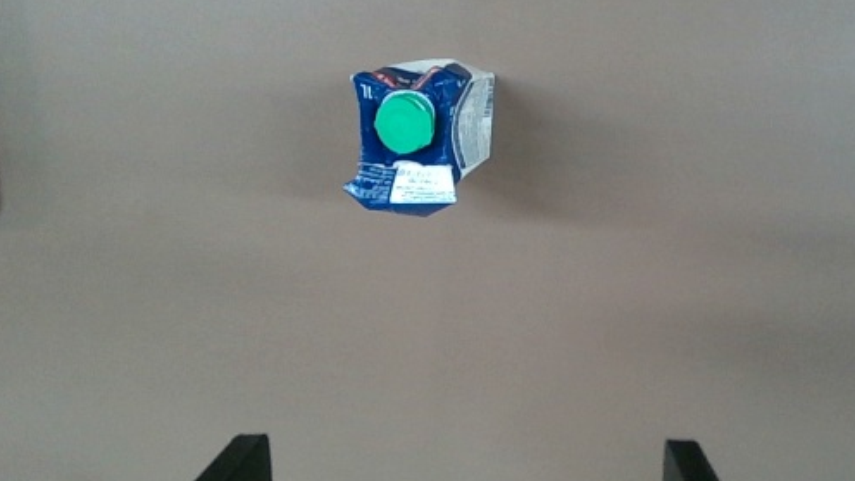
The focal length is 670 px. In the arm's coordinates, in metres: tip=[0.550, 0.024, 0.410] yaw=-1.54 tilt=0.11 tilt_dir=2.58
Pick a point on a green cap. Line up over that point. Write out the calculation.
Green cap: at (404, 116)
Spot straight below the gripper: (529, 184)
Offset right in the picture ~ -0.060 m
Offset up in the picture ~ 0.070 m
Picture right, in the arm's axes = (cos(yaw), sin(yaw)) = (cos(-1.54), sin(-1.54)) = (0.031, -1.000)
Picture up, in the arm's axes = (-sin(yaw), cos(yaw)) = (1.000, 0.031)
Move = offset right * picture right + offset up * picture up = -0.060 * (0.031, -1.000) + 0.070 * (1.000, 0.031) = (0.068, 0.062) m
New position = tip + move = (0.550, 0.024) + (0.068, 0.062) = (0.618, 0.086) m
Distance to move = sqrt(0.068**2 + 0.062**2) = 0.092 m
Already lined up (within 0.02 m)? 0.092 >= 0.02, so no
